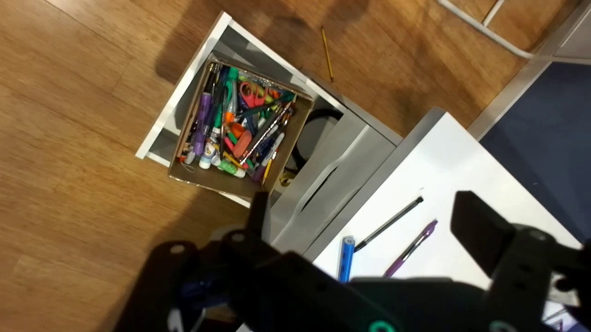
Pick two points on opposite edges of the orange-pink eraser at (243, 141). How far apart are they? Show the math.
Physical size ~ 5.6 cm
Edges: (234, 156), (250, 132)
Size in the image = sqrt((250 - 234)**2 + (156 - 132)**2) = 29 px
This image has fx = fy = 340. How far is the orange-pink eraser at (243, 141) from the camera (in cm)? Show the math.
Depth = focal length * physical size / size in the image = 340 * 5.6 / 29 = 65.7 cm
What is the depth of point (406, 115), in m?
1.308
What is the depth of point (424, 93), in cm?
128.3
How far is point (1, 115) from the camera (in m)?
1.014
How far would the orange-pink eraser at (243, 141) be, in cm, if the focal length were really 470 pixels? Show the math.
Depth = focal length * physical size / size in the image = 470 * 5.6 / 29 = 90.8 cm
